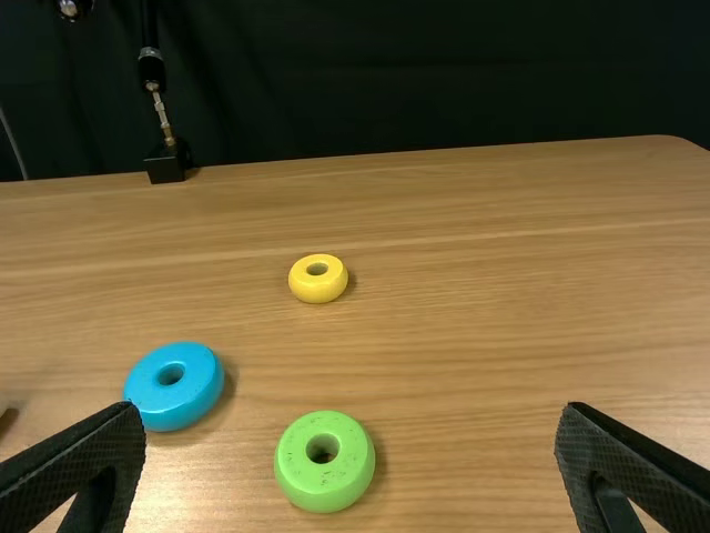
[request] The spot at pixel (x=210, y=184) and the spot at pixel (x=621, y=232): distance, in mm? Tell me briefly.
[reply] About 470 millimetres apart.
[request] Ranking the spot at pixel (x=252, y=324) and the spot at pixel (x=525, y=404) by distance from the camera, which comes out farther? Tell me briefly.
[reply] The spot at pixel (x=252, y=324) lies farther out.
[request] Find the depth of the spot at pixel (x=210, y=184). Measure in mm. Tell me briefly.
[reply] It's roughly 557 millimetres from the lens.
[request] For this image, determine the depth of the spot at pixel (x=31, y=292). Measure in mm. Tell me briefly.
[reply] Looks like 391 millimetres.
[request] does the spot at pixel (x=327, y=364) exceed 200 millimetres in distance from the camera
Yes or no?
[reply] Yes.
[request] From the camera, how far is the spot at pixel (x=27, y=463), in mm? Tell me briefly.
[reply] Roughly 65 millimetres from the viewpoint.
